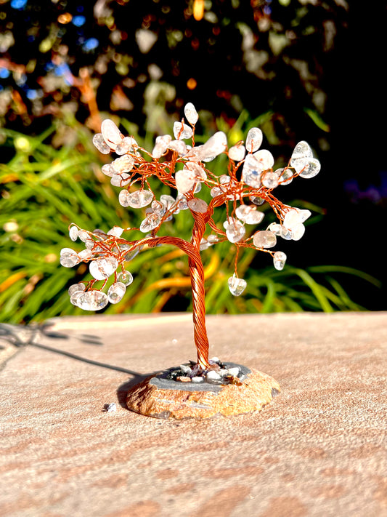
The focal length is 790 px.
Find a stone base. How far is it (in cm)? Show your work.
Pixel: (202, 396)
Opposite edges: (126, 401), (279, 390)
Apparent span = sqrt((279 - 126)^2 + (401 - 390)^2) = 153 px
True span: about 5.8 cm
Distance from the camera = focal length * true span / apparent span = 790 * 5.8 / 153 = 29.9 cm
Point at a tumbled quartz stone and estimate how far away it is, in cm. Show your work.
Pixel: (92, 300)
Opposite edges: (76, 302), (107, 299)
Apparent span = sqrt((107 - 76)^2 + (302 - 299)^2) = 31 px
True span: about 1.2 cm
Distance from the camera = focal length * true span / apparent span = 790 * 1.2 / 31 = 30.6 cm
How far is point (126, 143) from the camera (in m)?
0.287
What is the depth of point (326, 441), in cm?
27.4
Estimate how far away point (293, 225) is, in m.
0.285
